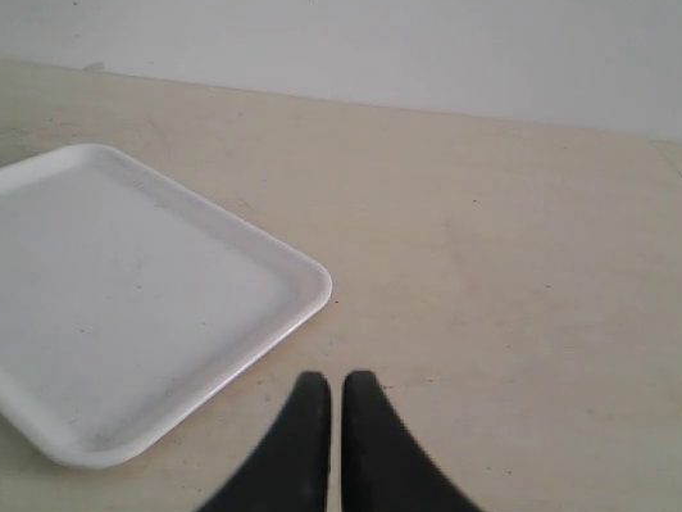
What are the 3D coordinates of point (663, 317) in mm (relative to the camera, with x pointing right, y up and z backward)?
(215, -41, -423)

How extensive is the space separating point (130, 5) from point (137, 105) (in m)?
0.101

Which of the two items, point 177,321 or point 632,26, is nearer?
point 177,321

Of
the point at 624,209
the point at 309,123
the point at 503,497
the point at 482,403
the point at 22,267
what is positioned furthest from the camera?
the point at 309,123

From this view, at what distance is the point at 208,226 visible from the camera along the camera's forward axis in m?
0.458

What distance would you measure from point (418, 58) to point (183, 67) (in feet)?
0.800

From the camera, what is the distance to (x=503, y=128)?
657 mm

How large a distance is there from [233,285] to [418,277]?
125 millimetres

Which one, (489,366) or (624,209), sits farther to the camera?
(624,209)

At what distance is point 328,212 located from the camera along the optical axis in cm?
49.0

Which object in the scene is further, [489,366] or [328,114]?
[328,114]

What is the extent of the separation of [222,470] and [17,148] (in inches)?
14.24

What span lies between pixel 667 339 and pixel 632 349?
0.030 meters

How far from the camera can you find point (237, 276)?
0.415 meters

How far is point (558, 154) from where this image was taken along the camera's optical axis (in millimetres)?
616

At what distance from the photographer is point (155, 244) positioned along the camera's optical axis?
434 millimetres

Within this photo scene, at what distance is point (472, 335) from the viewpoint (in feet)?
1.278

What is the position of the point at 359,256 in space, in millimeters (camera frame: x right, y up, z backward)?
(13, 0, -447)

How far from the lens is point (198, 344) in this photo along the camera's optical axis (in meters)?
0.362

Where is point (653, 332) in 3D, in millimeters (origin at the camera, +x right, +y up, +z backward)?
(201, -49, -410)

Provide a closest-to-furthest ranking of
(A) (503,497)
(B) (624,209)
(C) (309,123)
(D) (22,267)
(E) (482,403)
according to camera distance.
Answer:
1. (A) (503,497)
2. (E) (482,403)
3. (D) (22,267)
4. (B) (624,209)
5. (C) (309,123)

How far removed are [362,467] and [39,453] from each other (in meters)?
0.264

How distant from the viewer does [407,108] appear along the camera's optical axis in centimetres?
67.5
